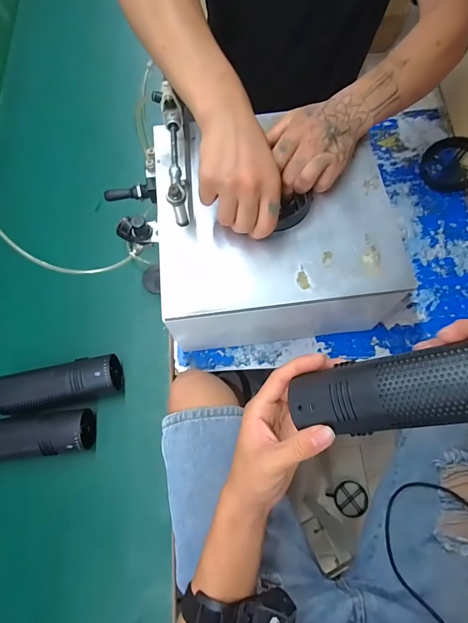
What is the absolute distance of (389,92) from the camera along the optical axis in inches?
18.94

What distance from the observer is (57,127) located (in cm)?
76.6

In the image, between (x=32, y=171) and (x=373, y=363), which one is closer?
(x=373, y=363)

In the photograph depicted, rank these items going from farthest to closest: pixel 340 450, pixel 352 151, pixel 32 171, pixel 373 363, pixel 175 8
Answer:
pixel 340 450, pixel 32 171, pixel 352 151, pixel 175 8, pixel 373 363

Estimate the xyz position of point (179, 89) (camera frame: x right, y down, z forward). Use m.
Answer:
(-0.061, -0.249, 0.409)

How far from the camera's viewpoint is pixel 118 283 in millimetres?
614

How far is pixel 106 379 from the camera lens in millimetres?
492

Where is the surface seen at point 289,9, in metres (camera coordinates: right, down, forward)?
(0.094, -0.511, 0.616)

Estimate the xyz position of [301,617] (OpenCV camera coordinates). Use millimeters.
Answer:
(72, 325, 388)

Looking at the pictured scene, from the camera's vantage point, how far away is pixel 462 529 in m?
0.399

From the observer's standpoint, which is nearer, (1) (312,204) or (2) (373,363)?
(2) (373,363)

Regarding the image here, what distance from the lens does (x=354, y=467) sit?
3.859 ft

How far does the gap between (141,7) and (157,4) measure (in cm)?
2.0

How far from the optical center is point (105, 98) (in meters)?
0.799

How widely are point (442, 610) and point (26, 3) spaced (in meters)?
1.434

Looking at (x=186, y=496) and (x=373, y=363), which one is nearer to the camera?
(x=373, y=363)

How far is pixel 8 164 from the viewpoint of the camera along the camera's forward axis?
0.699 metres

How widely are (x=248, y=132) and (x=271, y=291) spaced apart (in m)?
0.179

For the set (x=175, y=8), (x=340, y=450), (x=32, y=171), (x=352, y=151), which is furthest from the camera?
(x=340, y=450)

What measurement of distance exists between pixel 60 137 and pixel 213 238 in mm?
508

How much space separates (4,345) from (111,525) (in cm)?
32.1

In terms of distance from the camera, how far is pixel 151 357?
0.573m

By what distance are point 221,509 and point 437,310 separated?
1.521ft
